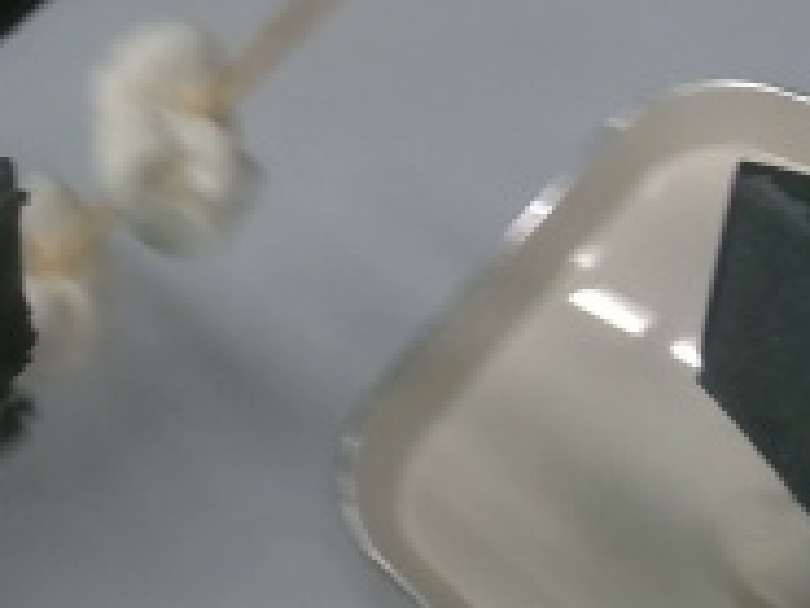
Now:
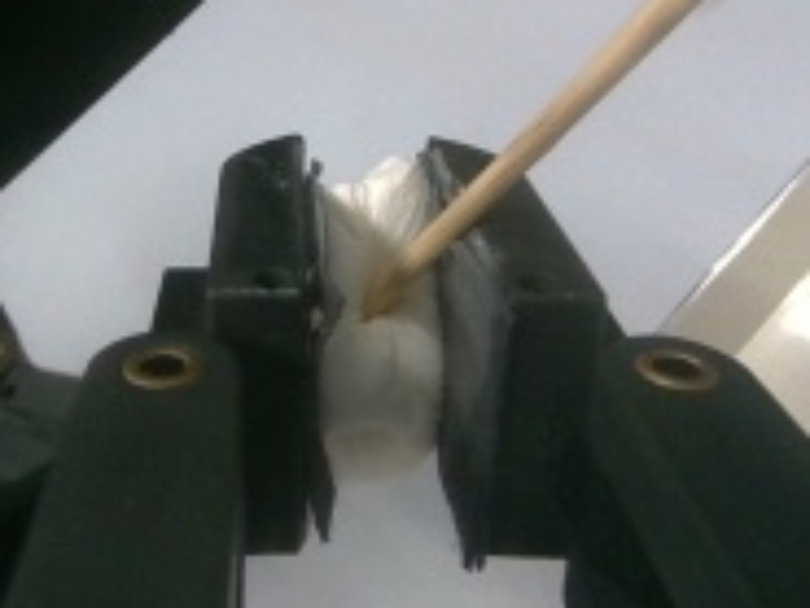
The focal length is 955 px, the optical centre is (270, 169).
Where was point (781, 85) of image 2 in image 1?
[558, 99]
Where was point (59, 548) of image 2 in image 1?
on the gripper
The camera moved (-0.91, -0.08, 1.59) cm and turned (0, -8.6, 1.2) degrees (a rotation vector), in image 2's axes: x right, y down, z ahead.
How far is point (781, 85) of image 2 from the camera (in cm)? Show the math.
In image 1: (558, 99)
Lens distortion: small
Corrected for the turn = (558, 99) rotated by (0, 8.6, -1.2) degrees = (721, 87)
Shift in x = 721 - 781 = -60 px
Pixels from centre = 721 - 270 = 451 px
Depth = (focal length * move right - pixels from centre * move ahead) / shift = (955 * (-0.91) - 451 * 1.59) / (-60) = (-869.05 - 717.09) / (-60) = -1586.14 / (-60) = 26.4 cm
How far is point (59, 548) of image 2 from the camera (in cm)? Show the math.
In image 1: it moves with the camera, so can't triangulate
Estimated depth ≈ 5.4 cm
